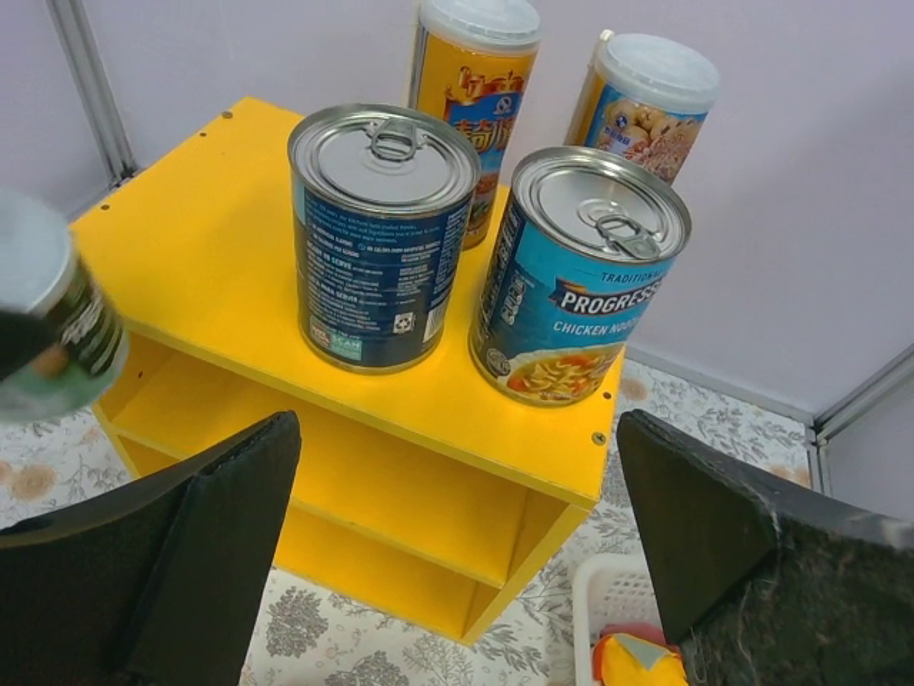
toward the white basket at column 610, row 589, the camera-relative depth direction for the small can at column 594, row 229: farther
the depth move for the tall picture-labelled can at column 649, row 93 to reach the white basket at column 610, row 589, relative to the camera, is farther
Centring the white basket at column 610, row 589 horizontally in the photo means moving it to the left.
